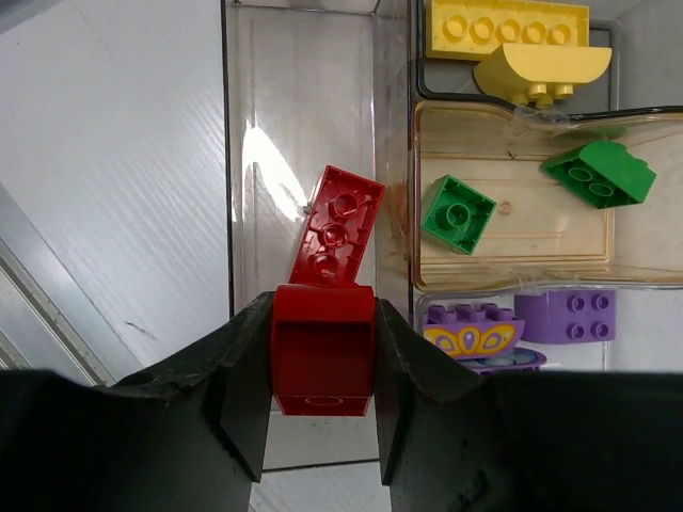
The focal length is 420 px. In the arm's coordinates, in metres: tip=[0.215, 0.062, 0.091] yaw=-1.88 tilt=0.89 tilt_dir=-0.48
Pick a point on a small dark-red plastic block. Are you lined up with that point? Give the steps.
Small dark-red plastic block: at (321, 367)
Spot straight below the gripper: (324, 306)
Offset right in the image ≈ -0.004 m
Offset up in the image ≈ -0.016 m
Image right, in the arm's axes = (cos(yaw), sin(yaw)) = (cos(-1.88), sin(-1.88)) = (-0.304, -0.953)
Image up, in the arm's axes = (-sin(yaw), cos(yaw)) = (0.953, -0.304)
Move = offset right · image right + offset up · image up = -0.004 · (-0.304, -0.953) + (-0.016) · (0.953, -0.304) = (-0.014, 0.009) m
New position = tip + move = (0.215, 0.062) + (-0.014, 0.009) = (0.201, 0.071) m
Length of the move = √((-0.014)² + 0.009²) = 0.017 m
Lined up (within 0.02 m)? 0.017 < 0.02, so yes
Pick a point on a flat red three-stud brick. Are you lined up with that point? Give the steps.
Flat red three-stud brick: at (340, 226)
Spot straight below the gripper: (324, 306)
Offset right in the image ≈ 0.018 m
Offset up in the image ≈ 0.033 m
Image right, in the arm's axes = (cos(yaw), sin(yaw)) = (cos(-1.88), sin(-1.88)) = (-0.304, -0.953)
Image up, in the arm's axes = (-sin(yaw), cos(yaw)) = (0.953, -0.304)
Move = offset right · image right + offset up · image up = 0.018 · (-0.304, -0.953) + 0.033 · (0.953, -0.304) = (0.026, -0.027) m
New position = tip + move = (0.215, 0.062) + (0.026, -0.027) = (0.241, 0.035) m
Length of the move = √(0.026² + (-0.027)²) = 0.037 m
Lined up (within 0.02 m)? 0.037 ≥ 0.02, so no
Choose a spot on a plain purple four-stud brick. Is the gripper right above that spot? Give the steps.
Plain purple four-stud brick: at (578, 315)
Spot straight below the gripper: (324, 306)
Offset right in the image ≈ 0.155 m
Offset up in the image ≈ -0.016 m
Image right, in the arm's axes = (cos(yaw), sin(yaw)) = (cos(-1.88), sin(-1.88)) = (-0.304, -0.953)
Image up, in the arm's axes = (-sin(yaw), cos(yaw)) = (0.953, -0.304)
Move = offset right · image right + offset up · image up = 0.155 · (-0.304, -0.953) + (-0.016) · (0.953, -0.304) = (-0.062, -0.143) m
New position = tip + move = (0.215, 0.062) + (-0.062, -0.143) = (0.153, -0.081) m
Length of the move = √((-0.062)² + (-0.143)²) = 0.156 m
Lined up (within 0.02 m)? 0.156 ≥ 0.02, so no
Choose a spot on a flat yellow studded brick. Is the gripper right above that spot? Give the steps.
Flat yellow studded brick: at (507, 26)
Spot straight below the gripper: (324, 306)
Offset right in the image ≈ 0.112 m
Offset up in the image ≈ 0.145 m
Image right, in the arm's axes = (cos(yaw), sin(yaw)) = (cos(-1.88), sin(-1.88)) = (-0.304, -0.953)
Image up, in the arm's axes = (-sin(yaw), cos(yaw)) = (0.953, -0.304)
Move = offset right · image right + offset up · image up = 0.112 · (-0.304, -0.953) + 0.145 · (0.953, -0.304) = (0.104, -0.151) m
New position = tip + move = (0.215, 0.062) + (0.104, -0.151) = (0.319, -0.089) m
Length of the move = √(0.104² + (-0.151)²) = 0.183 m
Lined up (within 0.02 m)? 0.183 ≥ 0.02, so no
